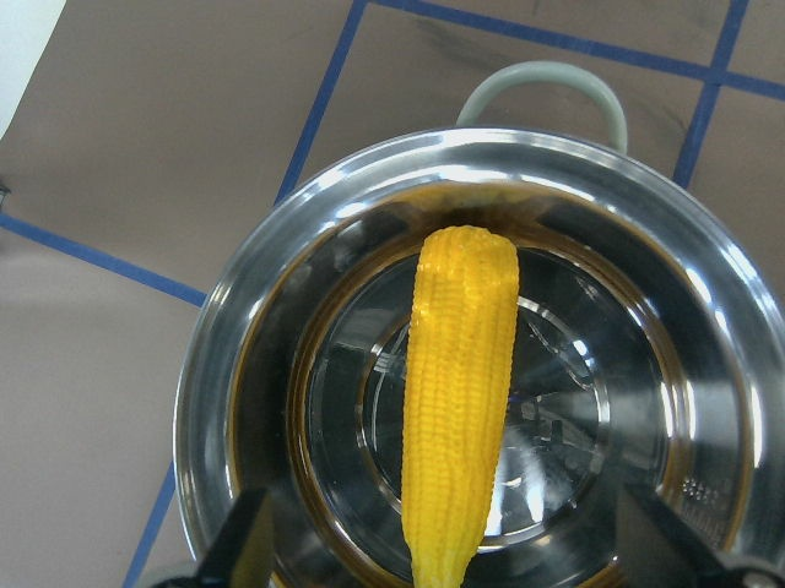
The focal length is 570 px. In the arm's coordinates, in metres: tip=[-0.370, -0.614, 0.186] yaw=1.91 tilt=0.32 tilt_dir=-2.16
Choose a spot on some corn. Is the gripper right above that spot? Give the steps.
Corn: at (461, 331)
Going straight down, the gripper lands at: (467, 455)
Gap right in the picture ≈ -0.001 m
Gap up in the picture ≈ 0.055 m
Picture right, in the arm's axes = (cos(yaw), sin(yaw)) = (cos(1.91), sin(1.91)) = (-0.333, 0.943)
Picture up, in the arm's axes = (-sin(yaw), cos(yaw)) = (-0.943, -0.333)
Move = gap right * picture right + gap up * picture up = -0.001 * (-0.333, 0.943) + 0.055 * (-0.943, -0.333) = (-0.052, -0.019) m
Goal = tip + move = (-0.370, -0.614) + (-0.052, -0.019) = (-0.422, -0.633) m
Length of the move = sqrt((-0.052)^2 + (-0.019)^2) = 0.055 m
Lined up (within 0.02 m)? 0.055 >= 0.02, so no
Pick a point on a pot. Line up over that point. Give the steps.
Pot: at (650, 360)
Going straight down, the gripper lands at: (467, 455)
Gap right in the picture ≈ 0.085 m
Gap up in the picture ≈ 0.041 m
Picture right, in the arm's axes = (cos(yaw), sin(yaw)) = (cos(1.91), sin(1.91)) = (-0.333, 0.943)
Picture up, in the arm's axes = (-sin(yaw), cos(yaw)) = (-0.943, -0.333)
Move = gap right * picture right + gap up * picture up = 0.085 * (-0.333, 0.943) + 0.041 * (-0.943, -0.333) = (-0.067, 0.067) m
Goal = tip + move = (-0.370, -0.614) + (-0.067, 0.067) = (-0.437, -0.547) m
Length of the move = sqrt((-0.067)^2 + 0.067^2) = 0.095 m
Already lined up (within 0.02 m)? 0.095 >= 0.02, so no
